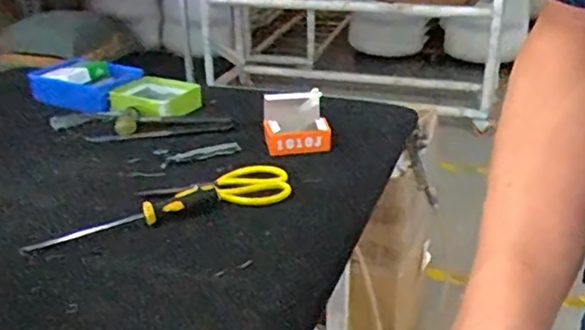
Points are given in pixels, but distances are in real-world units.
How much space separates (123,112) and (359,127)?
44.0 centimetres

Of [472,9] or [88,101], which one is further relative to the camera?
[472,9]

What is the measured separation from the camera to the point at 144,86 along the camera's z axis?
122.0cm

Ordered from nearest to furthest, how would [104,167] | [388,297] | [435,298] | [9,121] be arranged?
[104,167]
[9,121]
[388,297]
[435,298]

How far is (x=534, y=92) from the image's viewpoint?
1.255 feet

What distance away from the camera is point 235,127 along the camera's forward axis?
1.10m

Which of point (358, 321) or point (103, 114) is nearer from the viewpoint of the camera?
point (103, 114)

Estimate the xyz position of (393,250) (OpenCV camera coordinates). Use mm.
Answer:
(214, 181, 1298)

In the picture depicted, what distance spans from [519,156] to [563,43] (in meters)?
0.08

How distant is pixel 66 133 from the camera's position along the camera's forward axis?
109.5 centimetres

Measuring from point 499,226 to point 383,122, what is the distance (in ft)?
2.20

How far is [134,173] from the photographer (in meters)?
0.95

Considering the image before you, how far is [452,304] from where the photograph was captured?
5.369ft

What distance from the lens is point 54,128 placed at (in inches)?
43.17

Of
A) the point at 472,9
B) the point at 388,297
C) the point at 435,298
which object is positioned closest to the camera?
the point at 388,297

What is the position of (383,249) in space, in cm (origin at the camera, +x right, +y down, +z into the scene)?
(19.1, 17.7, 127.9)

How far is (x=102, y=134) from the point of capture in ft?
3.51

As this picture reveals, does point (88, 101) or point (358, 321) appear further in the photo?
point (358, 321)

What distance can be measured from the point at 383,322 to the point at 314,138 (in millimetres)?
598

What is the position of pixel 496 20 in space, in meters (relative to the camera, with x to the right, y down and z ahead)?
(0.851, -0.600, 2.549)

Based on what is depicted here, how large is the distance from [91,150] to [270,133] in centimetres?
30.1

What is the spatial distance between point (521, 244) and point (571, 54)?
0.13 metres

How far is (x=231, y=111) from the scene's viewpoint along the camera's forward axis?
3.758 feet
